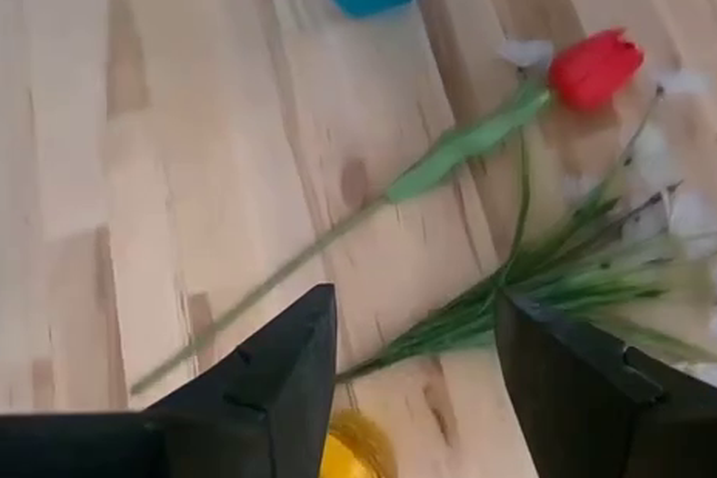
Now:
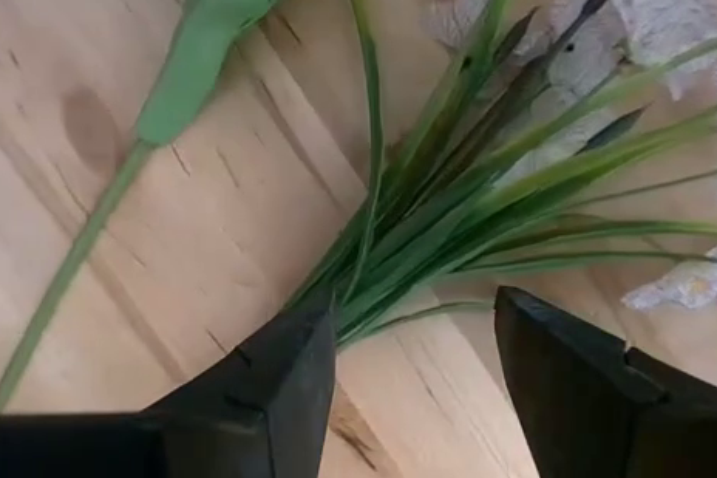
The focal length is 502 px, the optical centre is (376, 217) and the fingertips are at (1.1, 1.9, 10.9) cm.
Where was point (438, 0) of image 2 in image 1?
[569, 176]
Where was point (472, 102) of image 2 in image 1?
[575, 234]
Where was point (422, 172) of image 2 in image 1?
[538, 261]
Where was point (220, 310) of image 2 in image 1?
[386, 307]
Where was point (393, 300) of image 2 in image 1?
[484, 329]
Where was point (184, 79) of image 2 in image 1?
[422, 174]
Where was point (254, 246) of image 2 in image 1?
[420, 276]
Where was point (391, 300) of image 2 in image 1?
[483, 329]
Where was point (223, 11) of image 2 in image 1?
[461, 147]
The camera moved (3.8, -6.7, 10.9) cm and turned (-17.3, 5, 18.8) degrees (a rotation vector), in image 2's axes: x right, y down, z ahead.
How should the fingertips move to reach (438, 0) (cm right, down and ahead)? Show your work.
In image 1: (569, 176)
Lens distortion: small
Without the rotation = (569, 176) rotated by (17.3, -5, -18.8) degrees = (485, -38)
Disparity in x = 485 − 438 = 47 px
Pixels from centre = 485 − 376 = 109 px
Depth = (focal length × move right − pixels from centre × move ahead) ÷ disparity = (502 × 3.8 − 109 × 10.9) ÷ 47 = (1907.6 − 1188.1) ÷ 47 = 719.5 ÷ 47 = 15.3 cm
Right of the camera = (x − centre x) × depth ÷ focal length = (438 − 376) × 15.3 ÷ 502 = 1.9 cm
Down from the camera = (y − centre y) × depth ÷ focal length = (0 − 217) × 15.3 ÷ 502 = -6.6 cm
Offset = (right, down, depth) − fingertips = (1.9, -6.6, 15.3) − (1.1, 1.9, 10.9) = (0.8, -8.5, 4.4) cm
Would closing now pinch that exact spot? no
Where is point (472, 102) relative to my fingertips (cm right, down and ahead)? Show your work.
In image 1: (575, 234)
Lens distortion: small
Without the rotation = (575, 234) rotated by (17.3, -5, -18.8) degrees = (505, 23)
Disparity in y = 23 − 102 = -79 px
Pixels from centre = 23 − 217 = -194 px
Depth = (focal length × move down − pixels from centre × move ahead) ÷ disparity = (502 × (-6.7) − (-194) × 10.9) ÷ (-79) = (-3363.4 − (-2114.6)) ÷ (-79) = -1248.8 ÷ (-79) = 15.8 cm
Right of the camera = (x − centre x) × depth ÷ focal length = (472 − 376) × 15.8 ÷ 502 = 3.0 cm
Down from the camera = (y − centre y) × depth ÷ focal length = (102 − 217) × 15.8 ÷ 502 = -3.6 cm
Offset = (right, down, depth) − fingertips = (3.0, -3.6, 15.8) − (1.1, 1.9, 10.9) = (1.9, -5.5, 4.9) cm
Would closing now pinch that exact spot? no
